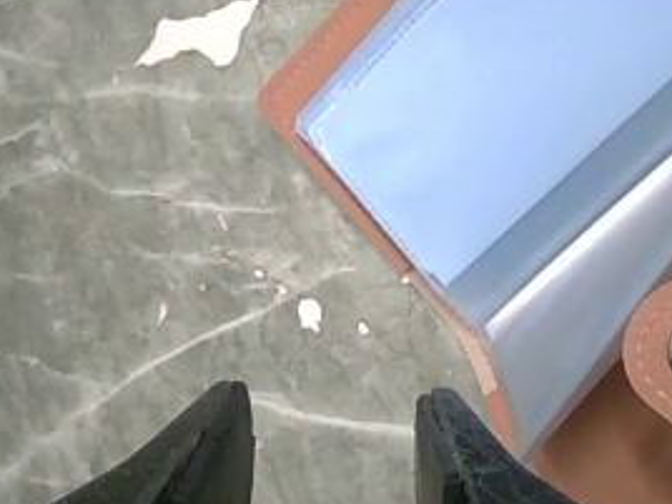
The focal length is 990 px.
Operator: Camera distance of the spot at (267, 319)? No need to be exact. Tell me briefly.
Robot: The spot at (267, 319) has a depth from the camera of 26 centimeters.
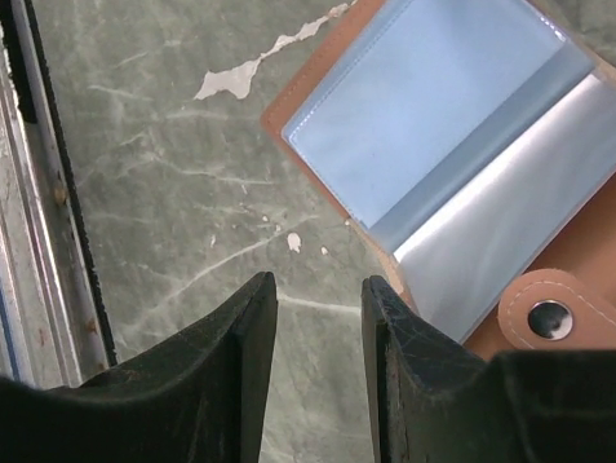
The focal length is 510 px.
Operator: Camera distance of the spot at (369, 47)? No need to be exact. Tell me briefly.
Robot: The spot at (369, 47) has a depth from the camera of 19 centimeters.
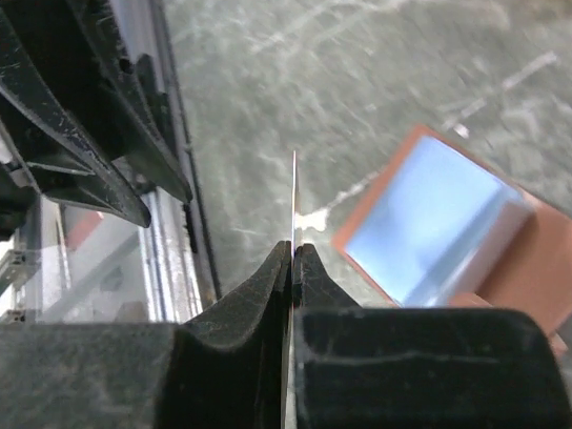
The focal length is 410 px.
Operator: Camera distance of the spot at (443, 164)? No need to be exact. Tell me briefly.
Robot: The spot at (443, 164) has a depth from the camera of 25 centimeters.
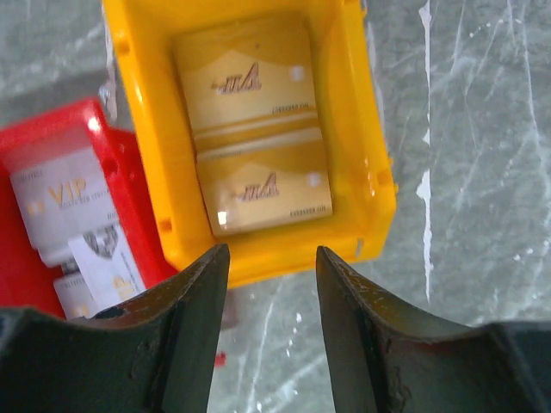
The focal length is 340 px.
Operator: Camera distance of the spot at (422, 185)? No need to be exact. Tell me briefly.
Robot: The spot at (422, 185) has a depth from the camera of 25 centimeters.
